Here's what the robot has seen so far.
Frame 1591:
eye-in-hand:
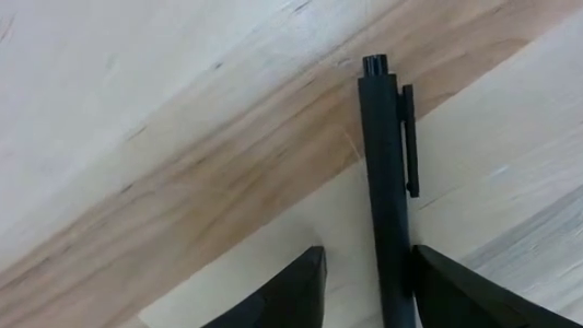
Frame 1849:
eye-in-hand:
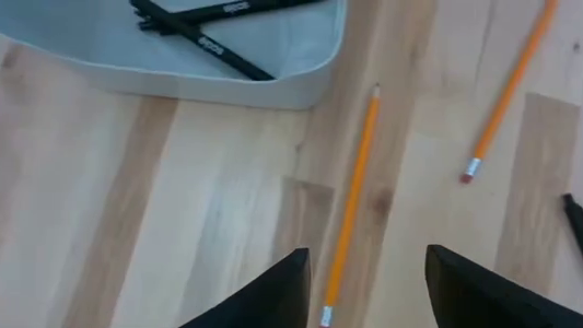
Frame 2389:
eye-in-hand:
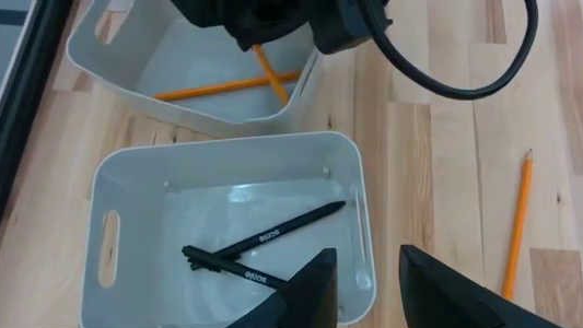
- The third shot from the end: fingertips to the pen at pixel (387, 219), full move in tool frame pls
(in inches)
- Right by 0.2 inches, up by 0.7 inches, back by 0.3 inches
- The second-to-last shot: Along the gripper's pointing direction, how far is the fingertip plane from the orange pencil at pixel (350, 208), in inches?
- 5.9 inches
